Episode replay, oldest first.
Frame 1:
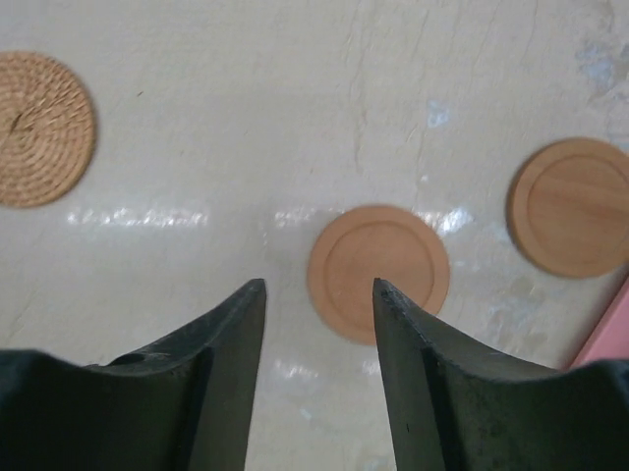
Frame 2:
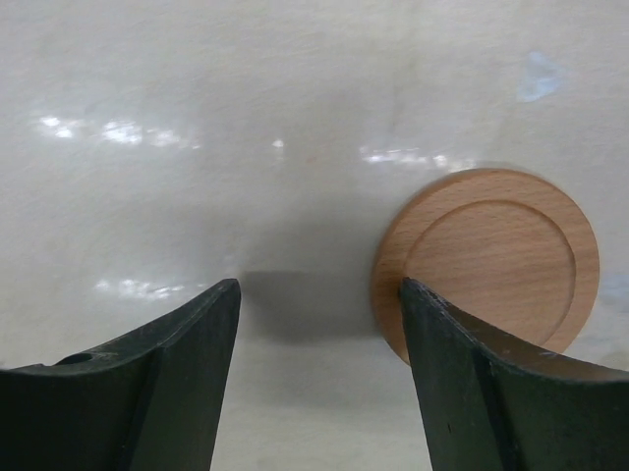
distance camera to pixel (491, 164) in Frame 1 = 25.0 centimeters
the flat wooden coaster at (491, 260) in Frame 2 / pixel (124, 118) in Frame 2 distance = 14.9 centimeters
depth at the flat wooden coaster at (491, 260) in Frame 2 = 14.9 centimeters
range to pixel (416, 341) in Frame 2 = 12.4 centimeters
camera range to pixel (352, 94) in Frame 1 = 24.8 centimeters
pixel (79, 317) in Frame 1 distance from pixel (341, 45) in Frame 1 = 24.7 centimeters
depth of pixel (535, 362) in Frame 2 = 6.8 centimeters
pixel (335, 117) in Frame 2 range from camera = 14.3 centimeters
